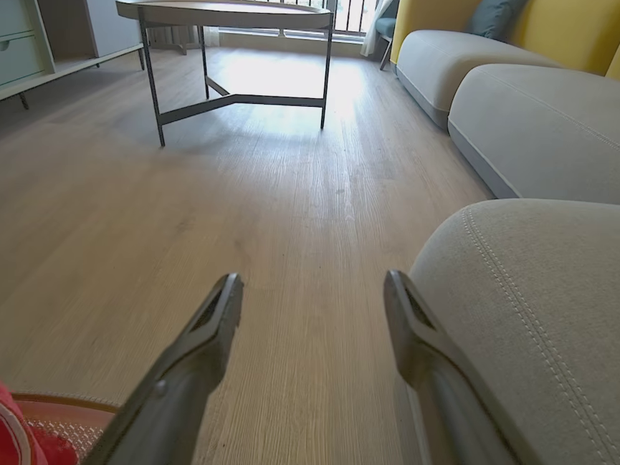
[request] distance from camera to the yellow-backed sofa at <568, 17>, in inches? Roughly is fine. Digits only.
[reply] 62
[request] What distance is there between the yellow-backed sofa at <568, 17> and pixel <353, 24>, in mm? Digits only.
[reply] 2387
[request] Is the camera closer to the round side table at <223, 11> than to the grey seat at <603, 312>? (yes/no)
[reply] No.
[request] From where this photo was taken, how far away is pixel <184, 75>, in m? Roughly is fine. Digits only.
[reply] 2.37
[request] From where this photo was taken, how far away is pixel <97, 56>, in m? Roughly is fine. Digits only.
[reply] 1.80
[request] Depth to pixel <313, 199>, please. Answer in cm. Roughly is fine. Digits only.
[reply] 109
